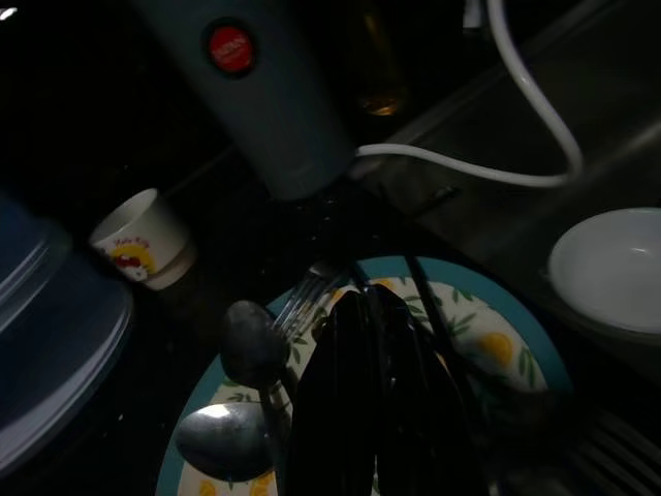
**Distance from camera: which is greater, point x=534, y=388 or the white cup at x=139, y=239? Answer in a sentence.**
The white cup at x=139, y=239 is further.

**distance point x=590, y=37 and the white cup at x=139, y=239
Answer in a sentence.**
My estimate is 54.0 centimeters.

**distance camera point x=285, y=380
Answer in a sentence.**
The depth is 25.5 centimeters.

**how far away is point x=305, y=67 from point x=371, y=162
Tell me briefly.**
Looks like 13.5 centimeters.

